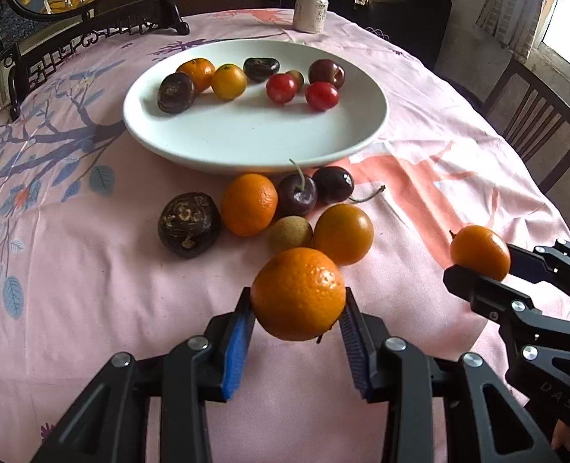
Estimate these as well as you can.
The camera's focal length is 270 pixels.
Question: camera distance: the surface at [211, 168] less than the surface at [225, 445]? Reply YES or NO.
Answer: NO

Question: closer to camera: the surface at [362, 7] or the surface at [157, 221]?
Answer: Between the surface at [157, 221] and the surface at [362, 7], the nearer to the camera turns out to be the surface at [157, 221].

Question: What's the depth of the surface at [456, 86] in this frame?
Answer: From the lens, the surface at [456, 86] is about 1091 mm away.

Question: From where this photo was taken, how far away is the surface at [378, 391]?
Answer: From the viewpoint of this photo, the surface at [378, 391] is 64 mm away.

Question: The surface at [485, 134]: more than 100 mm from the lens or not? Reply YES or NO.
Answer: YES

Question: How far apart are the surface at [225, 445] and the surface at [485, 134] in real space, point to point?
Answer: Going straight from the surface at [225, 445] to the surface at [485, 134] covers 420 mm.

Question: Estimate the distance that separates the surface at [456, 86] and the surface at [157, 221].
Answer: Measured in 3D, the distance from the surface at [456, 86] to the surface at [157, 221] is 1607 mm.

